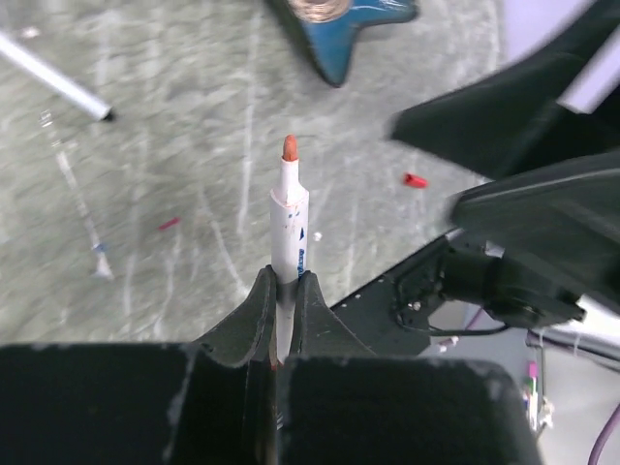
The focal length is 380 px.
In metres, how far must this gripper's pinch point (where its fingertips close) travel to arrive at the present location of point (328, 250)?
0.216

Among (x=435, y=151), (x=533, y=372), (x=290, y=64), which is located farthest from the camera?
(x=533, y=372)

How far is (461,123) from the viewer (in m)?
0.183

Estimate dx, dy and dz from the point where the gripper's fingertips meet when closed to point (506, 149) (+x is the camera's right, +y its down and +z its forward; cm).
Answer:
(10.7, -6.1, 4.3)

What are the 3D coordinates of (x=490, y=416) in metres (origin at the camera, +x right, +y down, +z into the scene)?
(0.015, 0.015, 0.032)

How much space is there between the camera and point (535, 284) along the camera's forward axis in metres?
0.374

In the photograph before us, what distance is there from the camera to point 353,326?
0.392 metres

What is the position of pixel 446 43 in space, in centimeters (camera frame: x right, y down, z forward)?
(16.7, -23.3, 45.7)

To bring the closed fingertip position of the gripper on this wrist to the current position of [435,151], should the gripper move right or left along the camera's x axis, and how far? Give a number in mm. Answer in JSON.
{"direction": "right", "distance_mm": 70}

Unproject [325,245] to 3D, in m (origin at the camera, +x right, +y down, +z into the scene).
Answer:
(0.015, 0.010, 0.360)

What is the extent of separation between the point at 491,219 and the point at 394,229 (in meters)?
0.306

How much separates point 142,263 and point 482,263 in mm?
364

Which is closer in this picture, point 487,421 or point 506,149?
point 487,421

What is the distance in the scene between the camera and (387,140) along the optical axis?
402 mm

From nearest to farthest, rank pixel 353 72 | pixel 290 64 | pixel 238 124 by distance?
pixel 238 124, pixel 290 64, pixel 353 72

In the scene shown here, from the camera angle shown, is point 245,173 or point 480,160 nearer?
point 480,160

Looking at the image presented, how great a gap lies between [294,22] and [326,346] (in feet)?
0.895

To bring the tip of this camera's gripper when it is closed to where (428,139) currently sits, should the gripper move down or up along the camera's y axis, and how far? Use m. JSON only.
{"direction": "up", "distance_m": 0.065}

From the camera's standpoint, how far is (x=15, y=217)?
209 millimetres

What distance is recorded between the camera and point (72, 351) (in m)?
0.035

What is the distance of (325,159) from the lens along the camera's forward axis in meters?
0.351

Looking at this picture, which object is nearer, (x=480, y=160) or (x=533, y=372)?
(x=480, y=160)

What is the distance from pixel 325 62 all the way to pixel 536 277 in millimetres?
290

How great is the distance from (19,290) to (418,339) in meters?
0.405

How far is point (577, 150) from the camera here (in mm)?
173

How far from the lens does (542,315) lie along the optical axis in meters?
0.371

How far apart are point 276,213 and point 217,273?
185 millimetres
